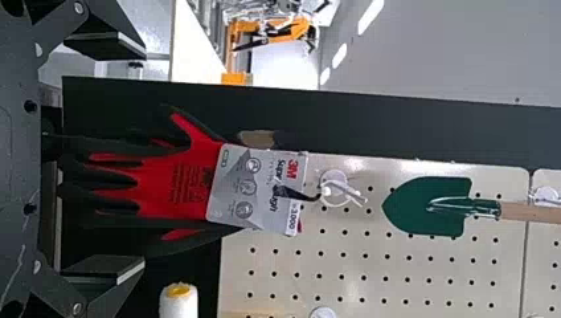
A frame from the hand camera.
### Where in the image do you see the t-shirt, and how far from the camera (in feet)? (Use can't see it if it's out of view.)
can't see it

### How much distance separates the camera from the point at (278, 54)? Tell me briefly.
From the lens, the point at (278, 54) is about 12.4 ft away.

